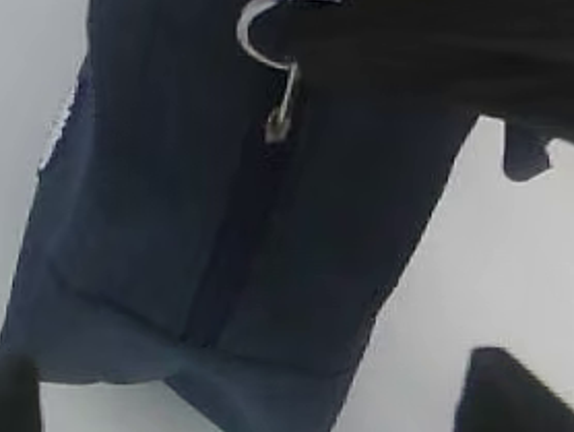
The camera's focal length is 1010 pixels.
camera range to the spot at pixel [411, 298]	18.2 inches
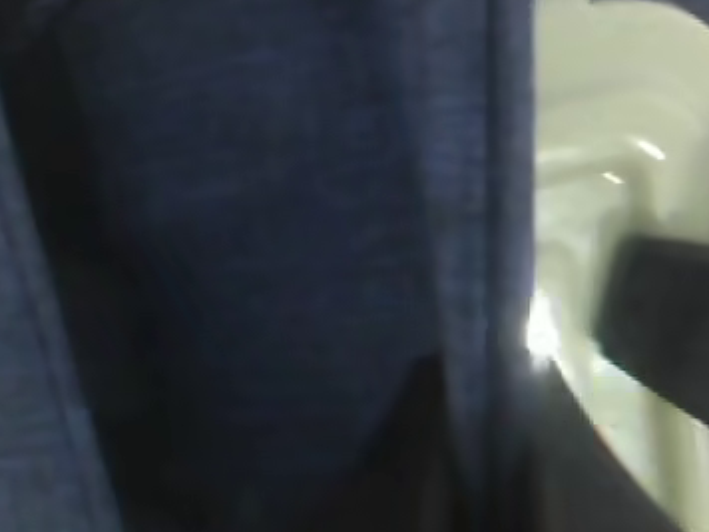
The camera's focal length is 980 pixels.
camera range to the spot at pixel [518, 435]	3.8 inches
